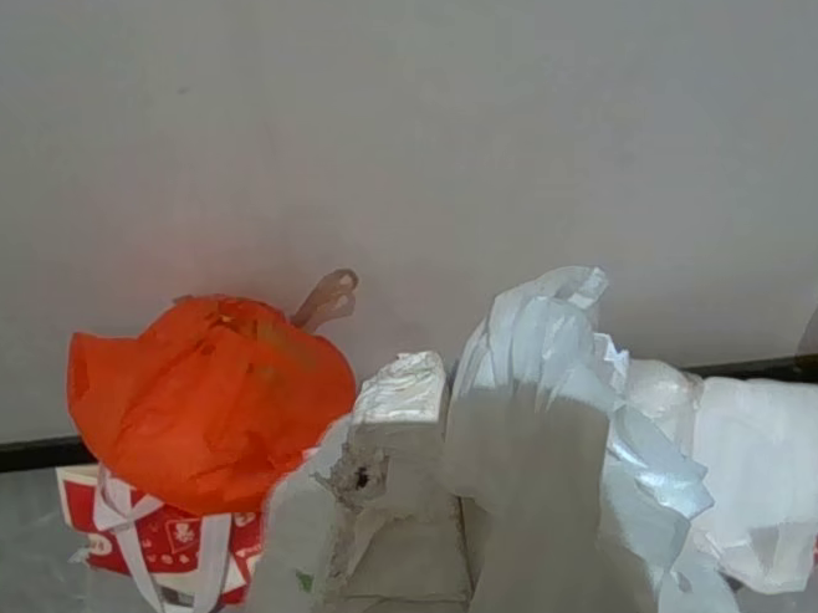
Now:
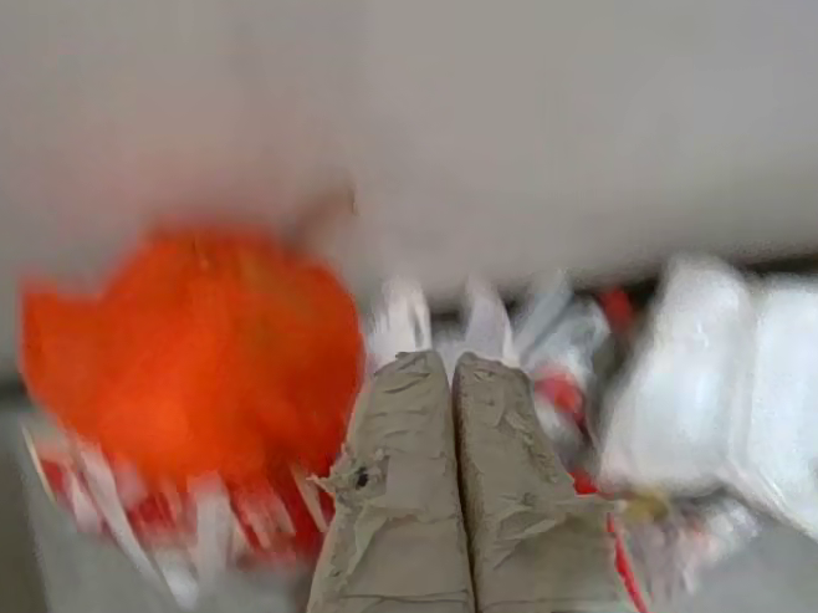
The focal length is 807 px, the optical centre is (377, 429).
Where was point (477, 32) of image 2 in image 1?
[457, 153]
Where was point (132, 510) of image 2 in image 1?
[145, 535]
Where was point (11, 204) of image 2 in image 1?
[69, 276]
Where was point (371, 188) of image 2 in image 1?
[368, 280]
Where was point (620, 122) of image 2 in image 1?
[573, 234]
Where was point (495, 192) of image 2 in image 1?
[472, 290]
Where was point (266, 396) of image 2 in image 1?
[272, 433]
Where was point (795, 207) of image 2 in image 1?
[726, 320]
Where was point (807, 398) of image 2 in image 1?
[739, 471]
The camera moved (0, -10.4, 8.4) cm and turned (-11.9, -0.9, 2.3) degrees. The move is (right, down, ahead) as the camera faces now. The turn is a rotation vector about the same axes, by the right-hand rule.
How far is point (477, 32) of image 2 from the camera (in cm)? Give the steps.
In image 1: (457, 153)
Lens distortion: small
Corrected for the turn = (457, 153) rotated by (11.9, 0.9, -2.3) degrees = (463, -56)
Shift in y = -56 - 32 = -88 px
Pixels from centre = -56 - 429 = -485 px
Depth = (focal length · move down - pixels from centre · move ahead) / shift = (807 · (-10.4) - (-485) · 8.4) / (-88) = (-8392.8 - (-4074)) / (-88) = -4318.8 / (-88) = 49.1 cm
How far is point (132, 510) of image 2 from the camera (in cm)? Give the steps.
In image 1: (145, 535)
Lens distortion: small
Corrected for the turn = (145, 535) rotated by (11.9, 0.9, -2.3) degrees = (161, 375)
Shift in y = 375 - 510 = -135 px
Pixels from centre = 375 - 429 = -54 px
Depth = (focal length · move down - pixels from centre · move ahead) / shift = (807 · (-10.4) - (-54) · 8.4) / (-135) = (-8392.8 - (-453.6)) / (-135) = -7939.2 / (-135) = 58.8 cm
